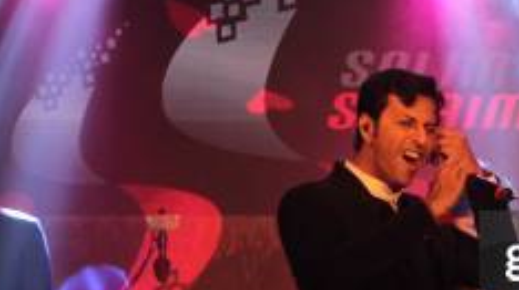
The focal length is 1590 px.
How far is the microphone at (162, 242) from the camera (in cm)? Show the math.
Edge pixels: (162, 208), (162, 285)
Actual size across the line of sight ≈ 38.4 cm
Apparent size = 285 - 208 = 77 px
Depth = focal length * actual size / apparent size = 1590 * 38.4 / 77 = 792.9 cm
